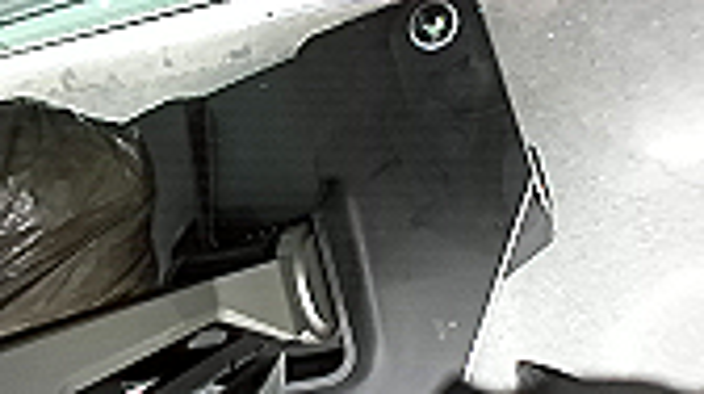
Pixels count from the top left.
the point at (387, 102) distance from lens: 426 mm
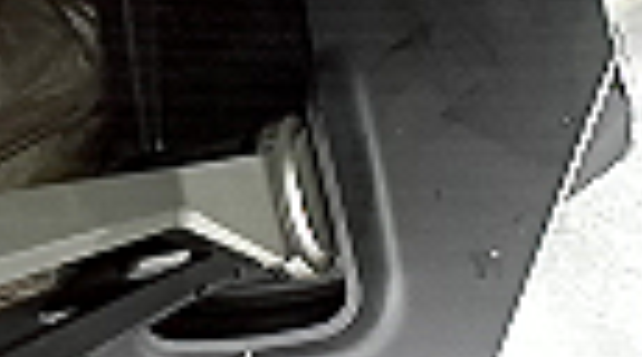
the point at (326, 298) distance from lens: 406 mm
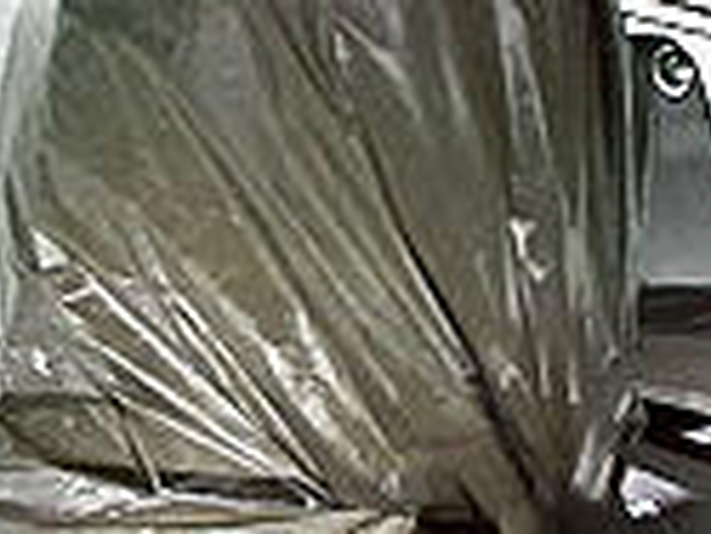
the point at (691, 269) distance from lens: 510 mm
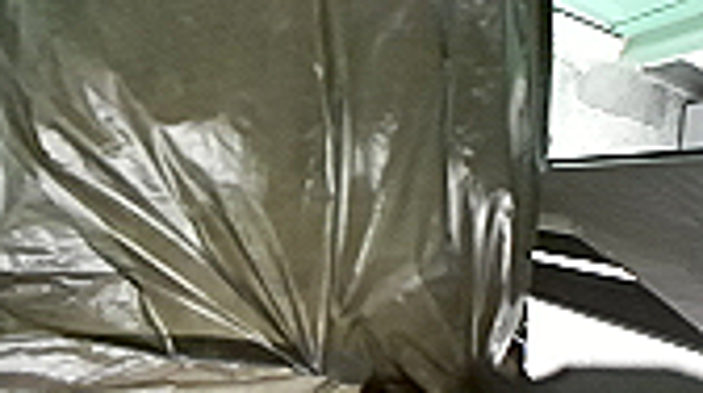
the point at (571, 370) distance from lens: 118 mm
